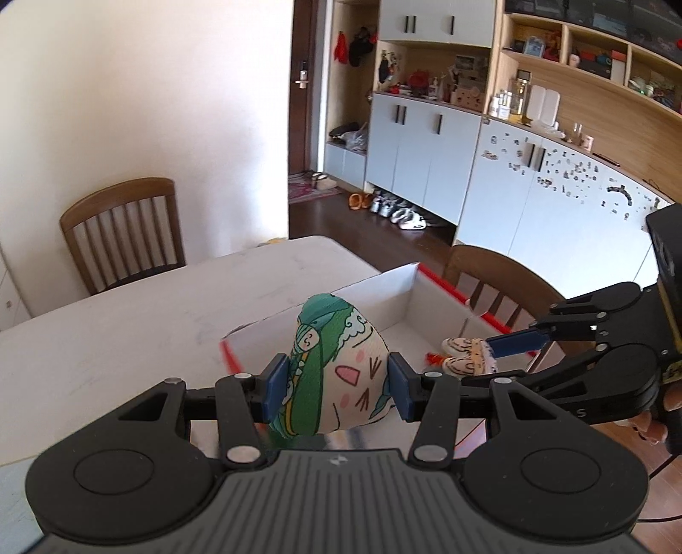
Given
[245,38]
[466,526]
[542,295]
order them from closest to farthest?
[466,526] < [542,295] < [245,38]

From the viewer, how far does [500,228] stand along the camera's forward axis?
183.6 centimetres

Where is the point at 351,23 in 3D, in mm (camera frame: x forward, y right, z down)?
(2292, 134, -2482)

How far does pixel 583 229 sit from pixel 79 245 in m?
2.33

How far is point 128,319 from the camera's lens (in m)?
0.45

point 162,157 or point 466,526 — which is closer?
point 466,526

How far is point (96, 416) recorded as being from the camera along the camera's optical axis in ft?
0.99

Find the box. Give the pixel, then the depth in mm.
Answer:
(384, 298), 433 mm

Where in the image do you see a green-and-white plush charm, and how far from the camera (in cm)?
(337, 367), 14.0 cm

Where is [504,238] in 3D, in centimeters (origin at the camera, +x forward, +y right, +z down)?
(183.3, 106.9, -28.9)

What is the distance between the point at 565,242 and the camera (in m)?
1.49

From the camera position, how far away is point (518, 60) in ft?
4.72

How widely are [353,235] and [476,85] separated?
1447 millimetres

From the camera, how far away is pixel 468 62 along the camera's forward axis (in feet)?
5.90

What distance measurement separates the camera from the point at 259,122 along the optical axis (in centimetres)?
114.0

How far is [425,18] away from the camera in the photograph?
5.135ft

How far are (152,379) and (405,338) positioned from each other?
36.8 centimetres

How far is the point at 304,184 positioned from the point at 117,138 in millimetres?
2263

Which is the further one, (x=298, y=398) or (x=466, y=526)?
(x=298, y=398)
